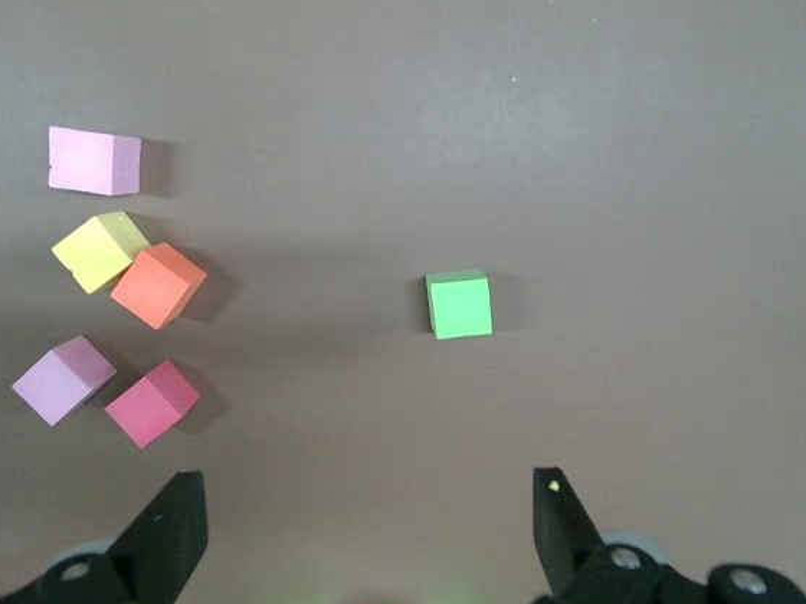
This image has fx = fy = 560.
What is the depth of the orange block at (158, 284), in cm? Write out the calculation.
Actual span ≈ 7.8 cm
Opposite edges: (136, 314), (181, 254)
Apparent span = √((181 - 136)² + (314 - 254)²) = 75 px
Distance = focal length × actual span / apparent span = 560 × 7.8 / 75 = 58.2 cm
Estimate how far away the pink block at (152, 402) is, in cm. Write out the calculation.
Actual span ≈ 6.0 cm
Opposite edges: (135, 383), (173, 425)
Apparent span = √((173 - 135)² + (425 - 383)²) = 57 px
Distance = focal length × actual span / apparent span = 560 × 6.0 / 57 = 58.9 cm
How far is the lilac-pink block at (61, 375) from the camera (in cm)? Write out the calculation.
Actual span ≈ 6.3 cm
Opposite edges: (43, 355), (84, 400)
Apparent span = √((84 - 43)² + (400 - 355)²) = 61 px
Distance = focal length × actual span / apparent span = 560 × 6.3 / 61 = 57.8 cm
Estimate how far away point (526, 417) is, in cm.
66.4
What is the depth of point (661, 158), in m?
0.610
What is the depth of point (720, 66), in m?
0.593
